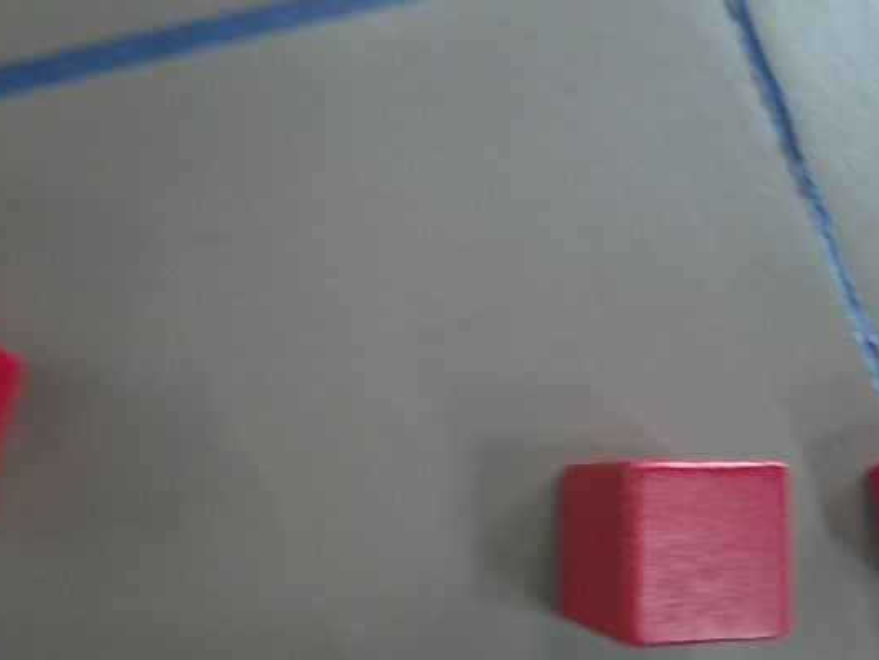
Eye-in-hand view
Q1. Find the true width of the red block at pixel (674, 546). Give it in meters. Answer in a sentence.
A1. My estimate is 0.067 m.

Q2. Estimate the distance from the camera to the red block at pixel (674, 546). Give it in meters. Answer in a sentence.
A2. I'd say 0.211 m.

